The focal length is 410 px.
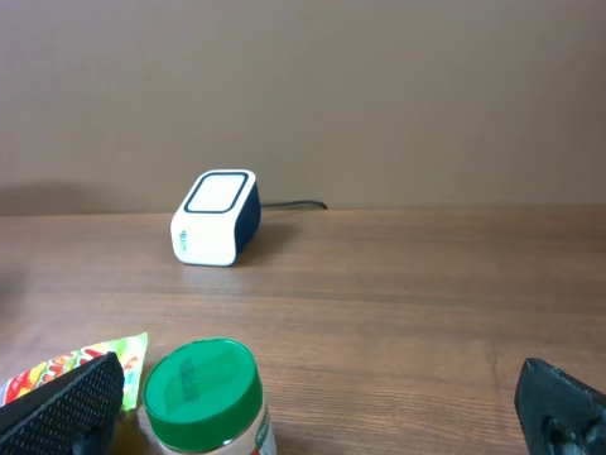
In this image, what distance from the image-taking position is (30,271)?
1.897 ft

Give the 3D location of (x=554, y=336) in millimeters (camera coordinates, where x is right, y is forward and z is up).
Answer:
(219, 345, -95)

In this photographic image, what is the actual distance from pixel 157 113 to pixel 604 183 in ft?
2.163

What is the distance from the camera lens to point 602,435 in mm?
65

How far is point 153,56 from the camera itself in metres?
0.598

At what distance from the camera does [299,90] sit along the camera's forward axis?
22.70 inches

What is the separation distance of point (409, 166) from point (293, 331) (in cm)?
32.1

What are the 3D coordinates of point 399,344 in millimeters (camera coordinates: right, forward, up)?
(86, 362, -104)

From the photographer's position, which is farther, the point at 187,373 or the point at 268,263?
the point at 268,263

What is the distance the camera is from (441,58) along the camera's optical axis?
51.8 cm

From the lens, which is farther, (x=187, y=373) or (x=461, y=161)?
(x=461, y=161)

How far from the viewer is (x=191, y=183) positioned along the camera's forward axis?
0.687 metres

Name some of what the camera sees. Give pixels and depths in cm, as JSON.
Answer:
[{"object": "scanner", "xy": [217, 219], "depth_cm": 51.0}, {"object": "jar", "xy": [203, 398], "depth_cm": 22.1}]

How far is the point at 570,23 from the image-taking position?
47.1 cm

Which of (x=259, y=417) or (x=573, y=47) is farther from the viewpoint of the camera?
(x=573, y=47)

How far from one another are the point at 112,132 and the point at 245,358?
55.6 centimetres

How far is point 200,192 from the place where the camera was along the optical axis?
55.6 centimetres

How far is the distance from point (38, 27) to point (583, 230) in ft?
2.659
